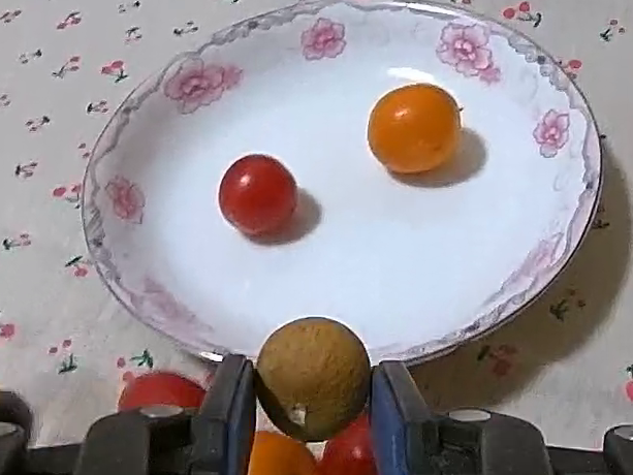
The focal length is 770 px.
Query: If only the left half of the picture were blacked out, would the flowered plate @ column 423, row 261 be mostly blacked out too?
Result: no
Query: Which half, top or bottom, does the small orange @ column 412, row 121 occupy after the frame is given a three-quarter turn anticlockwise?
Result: bottom
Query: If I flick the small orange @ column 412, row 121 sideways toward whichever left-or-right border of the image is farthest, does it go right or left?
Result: left
